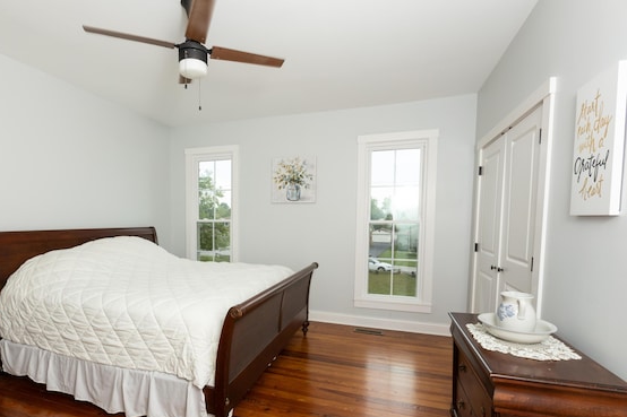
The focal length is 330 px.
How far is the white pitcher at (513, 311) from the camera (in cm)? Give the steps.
Endpoints: (515, 290), (515, 331)
Actual span: about 17.0 cm
Span in the image = 331 - 290 = 41 px
Depth = focal length * actual span / span in the image = 330 * 17.0 / 41 = 136.8 cm
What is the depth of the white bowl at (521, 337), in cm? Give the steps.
Endpoints: (477, 319), (557, 329)
Actual span: about 33.6 cm
Span in the image = sqrt((557 - 477)^2 + (329 - 319)^2) = 81 px
Depth = focal length * actual span / span in the image = 330 * 33.6 / 81 = 136.9 cm
